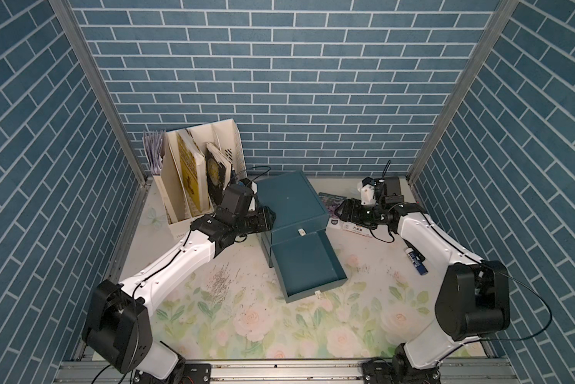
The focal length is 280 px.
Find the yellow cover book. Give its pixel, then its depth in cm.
(195, 174), 95.7 cm
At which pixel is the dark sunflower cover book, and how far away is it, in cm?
(218, 166), 100.3 cm
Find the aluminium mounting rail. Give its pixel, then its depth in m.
(291, 380), 0.768 m
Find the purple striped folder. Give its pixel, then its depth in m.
(154, 140), 0.925 m
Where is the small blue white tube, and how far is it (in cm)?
(417, 262), 96.4 cm
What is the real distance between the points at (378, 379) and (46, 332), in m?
0.87
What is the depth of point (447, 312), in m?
0.48
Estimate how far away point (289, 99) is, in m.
0.99
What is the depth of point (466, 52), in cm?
88.2
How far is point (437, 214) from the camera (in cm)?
111.4
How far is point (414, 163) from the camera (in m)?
1.23
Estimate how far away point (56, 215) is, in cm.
75.6
